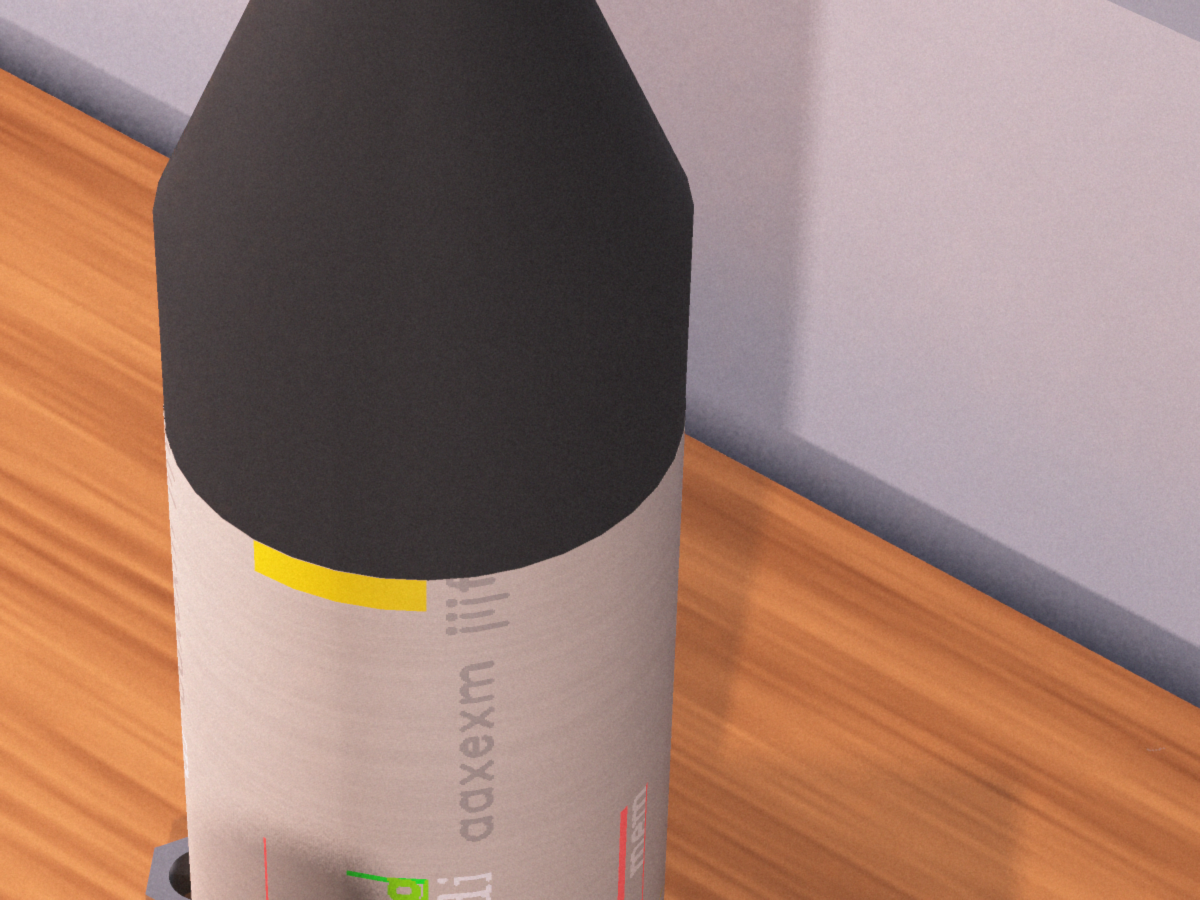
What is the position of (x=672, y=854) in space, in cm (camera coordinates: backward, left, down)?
(-78.4, -1.3, 7.2)

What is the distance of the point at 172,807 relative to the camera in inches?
31.09

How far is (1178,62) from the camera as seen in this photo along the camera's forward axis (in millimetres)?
786

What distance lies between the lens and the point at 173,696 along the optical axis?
31.93 inches

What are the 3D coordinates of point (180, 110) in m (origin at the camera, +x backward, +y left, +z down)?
(-0.986, 0.094, -0.076)

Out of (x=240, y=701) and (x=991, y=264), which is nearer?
(x=240, y=701)

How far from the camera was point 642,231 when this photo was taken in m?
0.603

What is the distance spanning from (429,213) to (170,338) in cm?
5.2

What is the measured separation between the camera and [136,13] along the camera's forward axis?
38.51 inches

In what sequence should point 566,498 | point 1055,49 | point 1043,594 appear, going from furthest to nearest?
point 1043,594
point 1055,49
point 566,498

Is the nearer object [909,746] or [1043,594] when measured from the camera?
[909,746]

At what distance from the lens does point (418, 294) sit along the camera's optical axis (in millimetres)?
588

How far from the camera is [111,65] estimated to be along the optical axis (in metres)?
0.994

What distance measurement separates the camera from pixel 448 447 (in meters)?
0.600

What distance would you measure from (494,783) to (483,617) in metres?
0.034

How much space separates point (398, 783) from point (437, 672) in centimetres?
2.3

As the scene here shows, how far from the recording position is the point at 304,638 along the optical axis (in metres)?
0.628

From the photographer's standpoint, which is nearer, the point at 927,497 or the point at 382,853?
the point at 382,853

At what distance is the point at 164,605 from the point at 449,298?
9.97 inches

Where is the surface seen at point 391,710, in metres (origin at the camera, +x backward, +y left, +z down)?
(-0.632, 0.030, 0.037)

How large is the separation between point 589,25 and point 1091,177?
0.783 feet

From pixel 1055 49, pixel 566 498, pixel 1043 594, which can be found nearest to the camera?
pixel 566 498

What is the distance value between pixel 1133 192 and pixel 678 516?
7.53 inches
